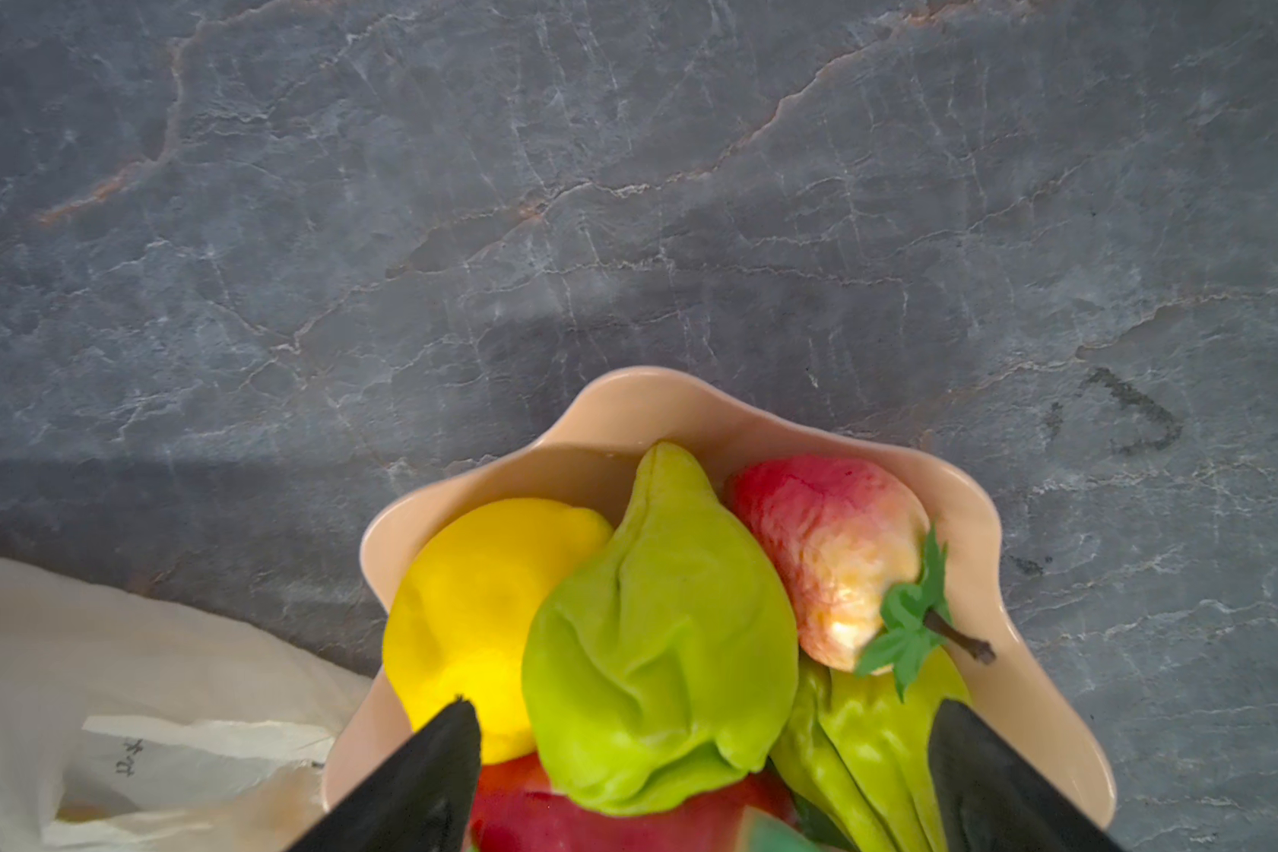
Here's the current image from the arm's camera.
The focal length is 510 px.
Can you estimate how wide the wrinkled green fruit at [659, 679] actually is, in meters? 0.055
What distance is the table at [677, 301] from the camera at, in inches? 8.3
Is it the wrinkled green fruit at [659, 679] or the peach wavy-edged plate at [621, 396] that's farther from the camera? peach wavy-edged plate
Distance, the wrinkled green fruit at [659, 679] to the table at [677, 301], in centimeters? 14.8
